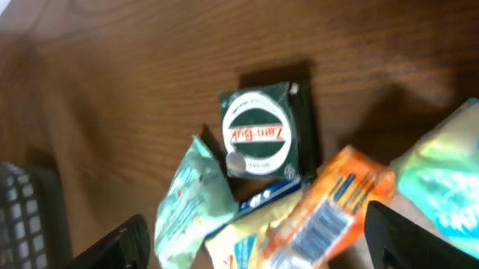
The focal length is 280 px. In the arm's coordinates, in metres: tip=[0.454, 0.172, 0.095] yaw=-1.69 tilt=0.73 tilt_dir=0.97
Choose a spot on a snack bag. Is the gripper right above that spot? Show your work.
Snack bag: pixel (232, 243)
Going straight down, the gripper lands at: (310, 194)
Offset right in the image ≈ -0.072 m
Offset up in the image ≈ -0.061 m
Image right, in the arm's axes = (cos(yaw), sin(yaw)) = (cos(-1.69), sin(-1.69)) = (-0.119, -0.993)
Image up, in the arm's axes = (-sin(yaw), cos(yaw)) = (0.993, -0.119)
Move = offset right · image right + offset up · image up = -0.072 · (-0.119, -0.993) + (-0.061) · (0.993, -0.119) = (-0.052, 0.079) m
New position = tip + move = (0.454, 0.172) + (-0.052, 0.079) = (0.402, 0.251) m
Distance to move = √((-0.052)² + 0.079²) = 0.095 m
Lined up (within 0.02 m)? 0.095 ≥ 0.02, so no
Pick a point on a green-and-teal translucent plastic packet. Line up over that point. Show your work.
Green-and-teal translucent plastic packet: pixel (198, 207)
Going straight down, the gripper lands at: (310, 194)
Offset right in the image ≈ -0.104 m
Offset up in the image ≈ -0.040 m
Image right, in the arm's axes = (cos(yaw), sin(yaw)) = (cos(-1.69), sin(-1.69)) = (-0.119, -0.993)
Image up, in the arm's axes = (-sin(yaw), cos(yaw)) = (0.993, -0.119)
Move = offset right · image right + offset up · image up = -0.104 · (-0.119, -0.993) + (-0.040) · (0.993, -0.119) = (-0.027, 0.108) m
New position = tip + move = (0.454, 0.172) + (-0.027, 0.108) = (0.427, 0.280) m
Distance to move = √((-0.027)² + 0.108²) = 0.111 m
Lined up before moving (within 0.02 m)? 0.111 ≥ 0.02, so no
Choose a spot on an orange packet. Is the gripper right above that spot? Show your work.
Orange packet: pixel (322, 228)
Going straight down, the gripper lands at: (310, 194)
Offset right in the image ≈ 0.007 m
Offset up in the image ≈ -0.014 m
Image right, in the arm's axes = (cos(yaw), sin(yaw)) = (cos(-1.69), sin(-1.69)) = (-0.119, -0.993)
Image up, in the arm's axes = (-sin(yaw), cos(yaw)) = (0.993, -0.119)
Move = offset right · image right + offset up · image up = 0.007 · (-0.119, -0.993) + (-0.014) · (0.993, -0.119) = (-0.015, -0.005) m
New position = tip + move = (0.454, 0.172) + (-0.015, -0.005) = (0.439, 0.167) m
Distance to move = √((-0.015)² + (-0.005)²) = 0.016 m
Lined up (within 0.02 m)? 0.016 < 0.02, so yes
